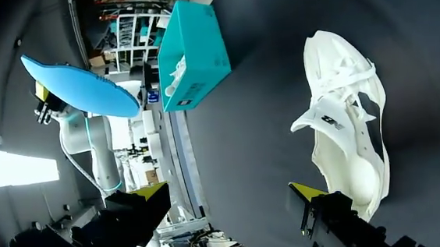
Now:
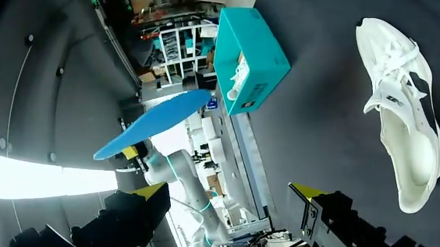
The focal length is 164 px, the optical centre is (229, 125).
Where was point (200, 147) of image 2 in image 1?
[140, 141]
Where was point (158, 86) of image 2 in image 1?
[106, 72]
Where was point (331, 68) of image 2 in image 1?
[272, 77]
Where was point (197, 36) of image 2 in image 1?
[154, 25]
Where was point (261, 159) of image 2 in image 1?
[195, 159]
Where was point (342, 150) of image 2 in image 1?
[274, 161]
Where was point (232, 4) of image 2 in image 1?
out of view
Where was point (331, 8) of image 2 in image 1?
[287, 16]
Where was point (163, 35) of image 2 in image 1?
[121, 19]
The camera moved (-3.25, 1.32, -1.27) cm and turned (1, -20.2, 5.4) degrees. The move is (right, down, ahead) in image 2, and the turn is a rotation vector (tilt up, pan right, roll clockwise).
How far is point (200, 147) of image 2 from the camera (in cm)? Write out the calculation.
Same point in image 1: (140, 141)
Lens distortion: too large to triangulate
Estimated depth ≈ 413.8 cm
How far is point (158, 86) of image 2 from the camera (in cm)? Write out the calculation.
Same point in image 1: (106, 72)
Lens distortion: too large to triangulate
Estimated depth ≈ 500.4 cm
